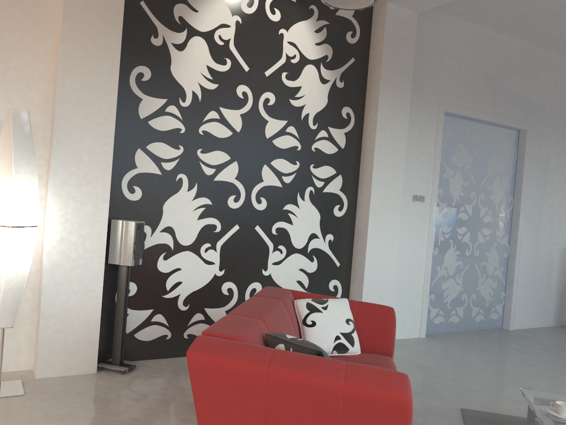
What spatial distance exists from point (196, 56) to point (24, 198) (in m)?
1.78

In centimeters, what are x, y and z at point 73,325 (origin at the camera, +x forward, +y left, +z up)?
(371, 147, -80)

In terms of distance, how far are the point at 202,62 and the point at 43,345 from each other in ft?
8.01

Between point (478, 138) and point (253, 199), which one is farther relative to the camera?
point (478, 138)

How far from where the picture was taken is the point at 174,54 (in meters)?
4.17

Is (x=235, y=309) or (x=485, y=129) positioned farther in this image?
(x=485, y=129)

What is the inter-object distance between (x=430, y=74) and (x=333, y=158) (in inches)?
61.3

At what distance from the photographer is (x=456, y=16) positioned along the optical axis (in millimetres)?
5671

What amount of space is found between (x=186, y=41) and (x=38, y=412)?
286 centimetres

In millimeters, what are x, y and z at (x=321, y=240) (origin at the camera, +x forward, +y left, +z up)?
(4979, -368, -270)

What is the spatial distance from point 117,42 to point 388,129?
258 cm

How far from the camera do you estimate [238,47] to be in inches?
175

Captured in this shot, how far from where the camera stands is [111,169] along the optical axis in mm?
3779

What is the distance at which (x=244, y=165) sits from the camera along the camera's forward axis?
14.9 feet

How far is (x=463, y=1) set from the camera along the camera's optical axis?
5268mm

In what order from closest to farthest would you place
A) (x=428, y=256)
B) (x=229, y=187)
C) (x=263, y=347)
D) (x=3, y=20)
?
(x=263, y=347), (x=3, y=20), (x=229, y=187), (x=428, y=256)

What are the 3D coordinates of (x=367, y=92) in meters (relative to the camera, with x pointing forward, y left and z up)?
(5.14, -0.83, 1.17)

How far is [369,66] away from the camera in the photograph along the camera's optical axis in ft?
16.8

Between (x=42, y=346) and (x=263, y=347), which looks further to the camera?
(x=42, y=346)

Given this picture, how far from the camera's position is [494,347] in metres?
5.51

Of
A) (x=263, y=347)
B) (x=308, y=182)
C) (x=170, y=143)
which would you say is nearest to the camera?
(x=263, y=347)

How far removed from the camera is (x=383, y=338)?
3499 millimetres

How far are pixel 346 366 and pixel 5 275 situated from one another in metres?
2.25
